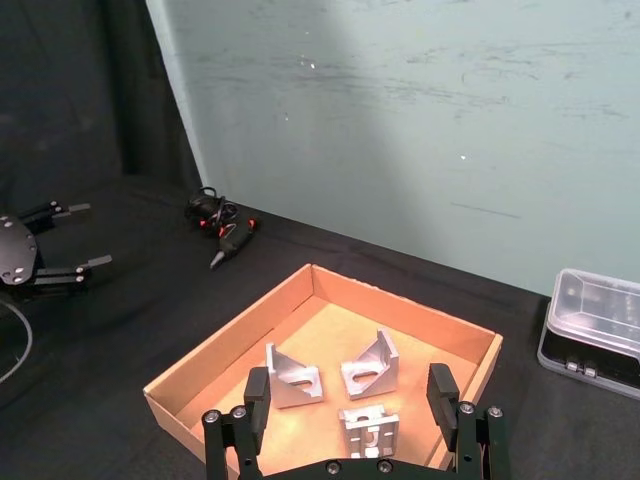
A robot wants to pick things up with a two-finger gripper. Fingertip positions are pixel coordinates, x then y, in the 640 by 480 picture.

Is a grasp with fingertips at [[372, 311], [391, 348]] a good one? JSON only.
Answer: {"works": false, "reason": "finger_hits_object"}

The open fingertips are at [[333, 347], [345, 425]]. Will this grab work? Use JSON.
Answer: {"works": false, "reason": "slips"}

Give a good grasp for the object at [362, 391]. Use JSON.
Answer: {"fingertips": [[366, 343], [398, 399]]}

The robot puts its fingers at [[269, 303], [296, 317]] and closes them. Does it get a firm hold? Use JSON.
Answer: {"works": true}

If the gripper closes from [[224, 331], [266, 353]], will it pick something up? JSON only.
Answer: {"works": true}

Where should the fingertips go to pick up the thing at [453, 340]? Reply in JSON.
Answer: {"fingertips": [[444, 404], [492, 427]]}

